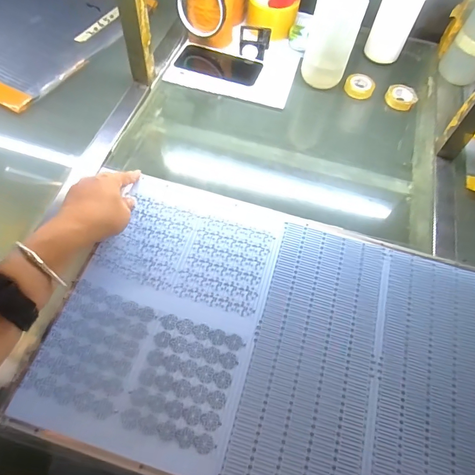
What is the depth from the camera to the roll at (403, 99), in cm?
63.0
